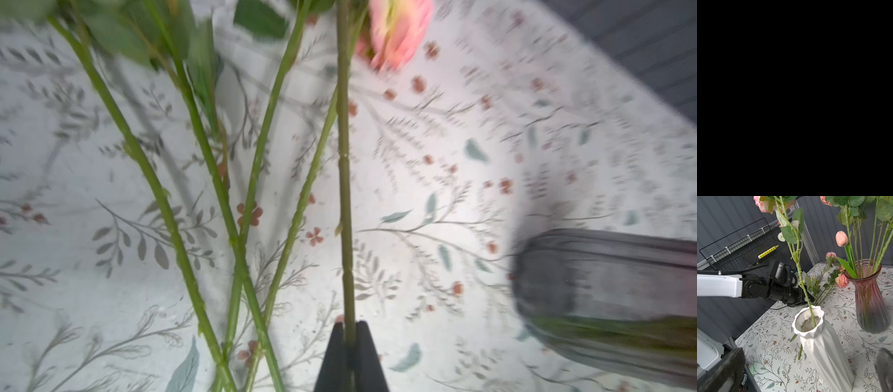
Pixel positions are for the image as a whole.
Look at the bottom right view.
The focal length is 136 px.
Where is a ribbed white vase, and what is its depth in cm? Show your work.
Position in the image: (823, 349)
Endpoints: (809, 359), (840, 342)
Apparent size = sqrt((840 - 809)^2 + (359 - 342)^2) = 35 px
Real size ≈ 7.3 cm
Depth = focal length * real size / apparent size = 136 * 7.3 / 35 = 28.4 cm
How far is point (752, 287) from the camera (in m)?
0.40
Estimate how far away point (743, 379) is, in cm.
49.0
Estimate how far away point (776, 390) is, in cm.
43.2
